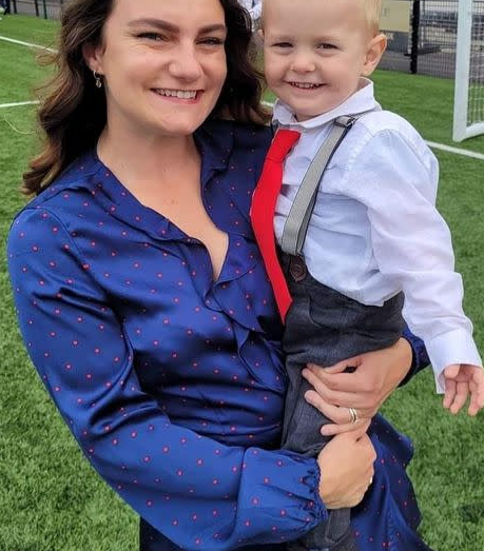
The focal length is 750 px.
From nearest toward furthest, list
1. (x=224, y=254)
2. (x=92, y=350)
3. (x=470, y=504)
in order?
(x=92, y=350), (x=224, y=254), (x=470, y=504)

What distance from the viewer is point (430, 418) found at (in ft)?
10.4

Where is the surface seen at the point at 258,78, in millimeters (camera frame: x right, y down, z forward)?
(34, -395, 1511)

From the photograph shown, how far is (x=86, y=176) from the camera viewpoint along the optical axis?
122 centimetres

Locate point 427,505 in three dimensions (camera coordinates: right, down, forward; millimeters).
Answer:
(666, 825, 2698)

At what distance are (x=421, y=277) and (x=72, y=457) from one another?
6.76ft

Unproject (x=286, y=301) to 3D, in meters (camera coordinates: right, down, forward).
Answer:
(0.08, 0.05, 1.32)

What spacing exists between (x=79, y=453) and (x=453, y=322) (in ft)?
6.72

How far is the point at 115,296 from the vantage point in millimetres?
1125

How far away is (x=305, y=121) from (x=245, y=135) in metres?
0.12

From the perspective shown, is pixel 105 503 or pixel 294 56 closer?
pixel 294 56

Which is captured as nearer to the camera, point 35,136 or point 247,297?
point 247,297

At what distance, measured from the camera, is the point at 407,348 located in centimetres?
144

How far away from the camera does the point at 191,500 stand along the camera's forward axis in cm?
109

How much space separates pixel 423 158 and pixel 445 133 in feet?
22.9

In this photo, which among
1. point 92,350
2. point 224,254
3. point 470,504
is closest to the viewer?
point 92,350

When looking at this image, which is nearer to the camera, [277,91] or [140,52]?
[140,52]

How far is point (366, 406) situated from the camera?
132 cm

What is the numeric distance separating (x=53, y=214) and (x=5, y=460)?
2.08 metres

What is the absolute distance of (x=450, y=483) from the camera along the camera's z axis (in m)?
2.81

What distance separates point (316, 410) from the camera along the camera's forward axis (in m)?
1.27

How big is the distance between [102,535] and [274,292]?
1.60 meters

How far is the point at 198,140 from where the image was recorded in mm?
1405
